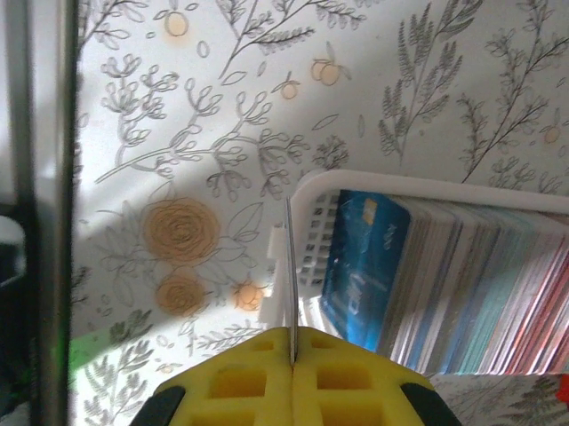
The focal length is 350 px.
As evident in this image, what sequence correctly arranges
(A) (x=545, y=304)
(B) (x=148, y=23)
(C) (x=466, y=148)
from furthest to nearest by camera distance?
(C) (x=466, y=148), (A) (x=545, y=304), (B) (x=148, y=23)

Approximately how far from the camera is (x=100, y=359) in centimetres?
20.6

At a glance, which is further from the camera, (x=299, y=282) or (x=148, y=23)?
(x=299, y=282)

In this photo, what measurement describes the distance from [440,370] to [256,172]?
133mm

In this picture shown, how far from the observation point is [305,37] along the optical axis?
15.2 centimetres

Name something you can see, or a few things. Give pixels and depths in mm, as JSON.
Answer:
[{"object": "white tray", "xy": [320, 191], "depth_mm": 138}]

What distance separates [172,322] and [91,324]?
4.4 centimetres

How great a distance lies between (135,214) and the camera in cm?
17.3

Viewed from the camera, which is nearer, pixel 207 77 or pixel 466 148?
pixel 207 77

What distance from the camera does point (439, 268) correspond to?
14.3 centimetres

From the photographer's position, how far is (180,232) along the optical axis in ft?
0.593

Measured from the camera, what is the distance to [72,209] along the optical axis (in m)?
0.168

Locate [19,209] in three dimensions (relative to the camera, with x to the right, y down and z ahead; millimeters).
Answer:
(-128, -2, 164)

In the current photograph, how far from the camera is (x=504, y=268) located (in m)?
0.148

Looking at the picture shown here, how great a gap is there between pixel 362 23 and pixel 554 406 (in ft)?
1.156

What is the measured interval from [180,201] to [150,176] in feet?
0.060

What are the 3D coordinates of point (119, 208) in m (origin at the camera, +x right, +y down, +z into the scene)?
(-0.083, -0.002, 0.171)

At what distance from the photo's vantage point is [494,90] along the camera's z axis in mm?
175
